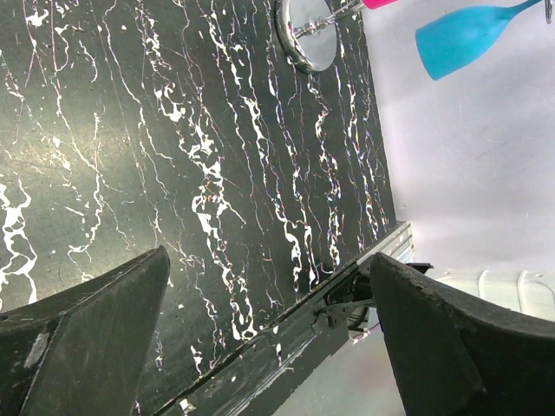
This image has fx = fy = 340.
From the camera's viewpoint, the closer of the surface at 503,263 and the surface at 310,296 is the surface at 310,296.
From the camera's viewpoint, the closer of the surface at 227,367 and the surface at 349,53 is the surface at 227,367.
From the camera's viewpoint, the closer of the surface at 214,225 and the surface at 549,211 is the surface at 214,225.
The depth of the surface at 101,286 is four inches.
